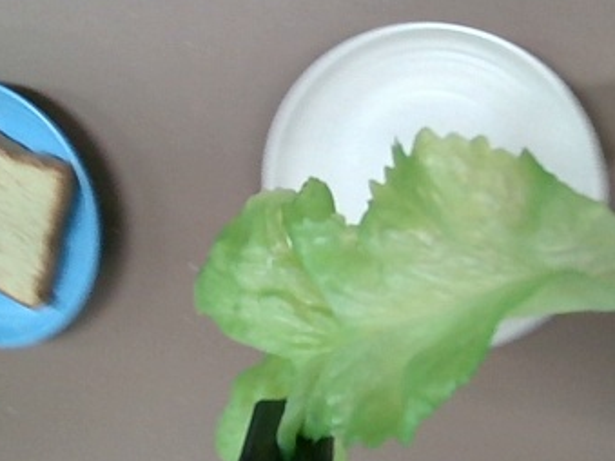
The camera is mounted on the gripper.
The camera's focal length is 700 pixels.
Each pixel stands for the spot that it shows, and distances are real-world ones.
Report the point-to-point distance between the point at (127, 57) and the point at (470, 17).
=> 22.7 centimetres or so.
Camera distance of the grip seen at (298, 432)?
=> The depth is 14.5 centimetres.
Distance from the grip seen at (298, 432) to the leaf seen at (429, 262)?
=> It comes to 4.4 centimetres.
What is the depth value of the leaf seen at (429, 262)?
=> Roughly 14.2 centimetres.
